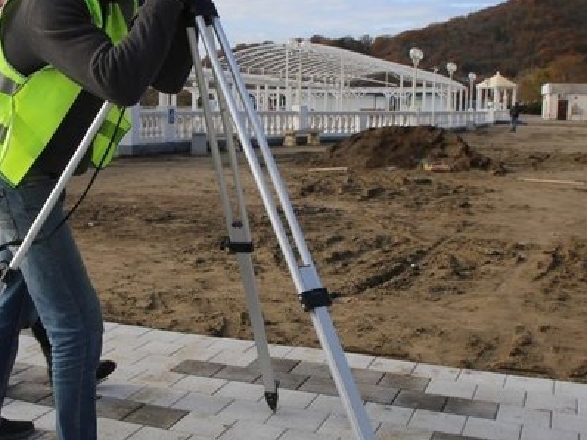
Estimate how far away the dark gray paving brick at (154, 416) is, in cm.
371.7
